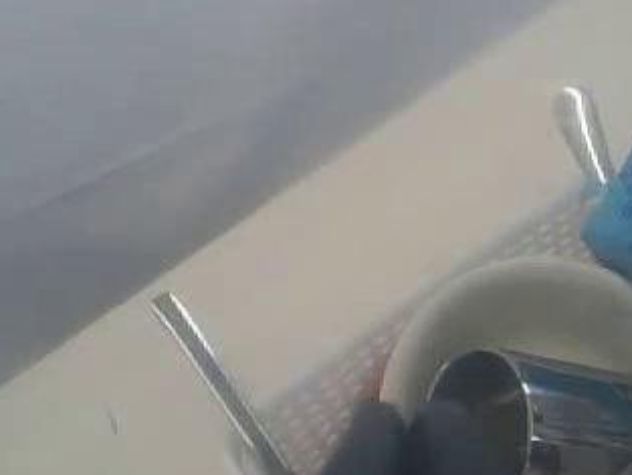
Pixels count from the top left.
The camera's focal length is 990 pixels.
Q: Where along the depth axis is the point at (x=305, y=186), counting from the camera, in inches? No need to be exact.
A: 25 in
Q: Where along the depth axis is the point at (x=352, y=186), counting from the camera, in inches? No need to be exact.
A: 24 in
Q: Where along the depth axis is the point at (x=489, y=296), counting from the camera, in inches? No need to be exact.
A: 15 in
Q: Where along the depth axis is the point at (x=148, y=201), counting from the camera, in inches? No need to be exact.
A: 29 in
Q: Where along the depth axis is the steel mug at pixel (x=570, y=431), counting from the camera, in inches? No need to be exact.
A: 13 in
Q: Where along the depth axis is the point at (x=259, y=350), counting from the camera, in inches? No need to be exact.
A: 21 in
